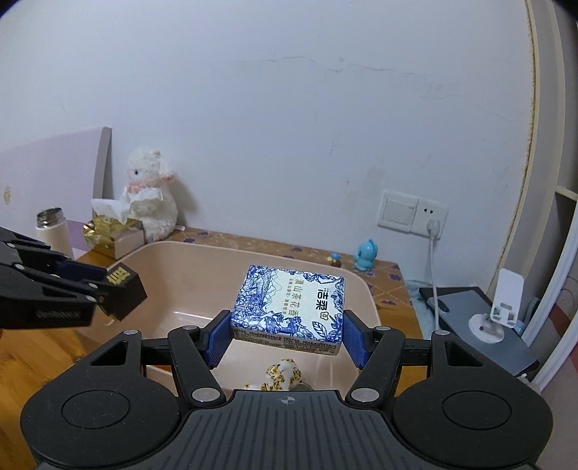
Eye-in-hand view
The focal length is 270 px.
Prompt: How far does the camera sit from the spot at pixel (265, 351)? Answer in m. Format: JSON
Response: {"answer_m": 0.348}

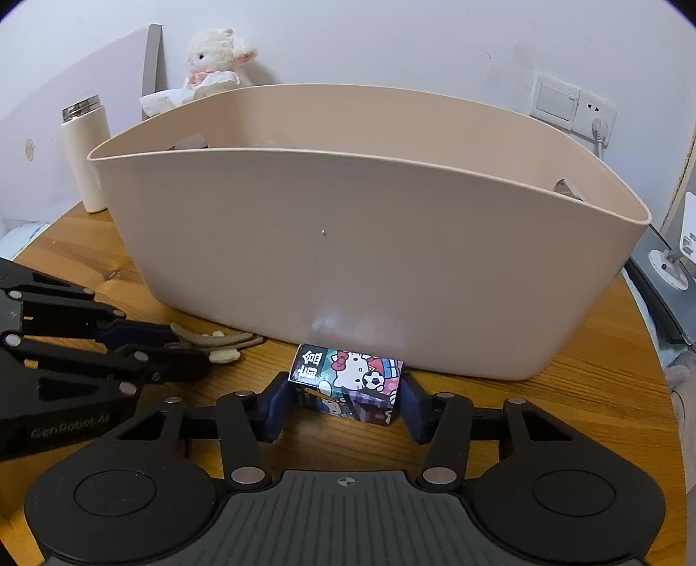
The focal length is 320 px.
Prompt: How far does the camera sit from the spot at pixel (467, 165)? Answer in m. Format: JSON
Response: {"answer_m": 0.259}

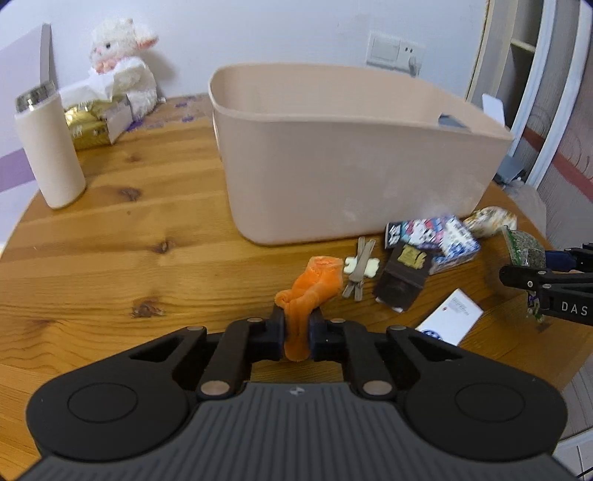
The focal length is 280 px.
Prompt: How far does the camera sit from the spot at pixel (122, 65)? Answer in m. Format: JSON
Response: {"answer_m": 0.358}

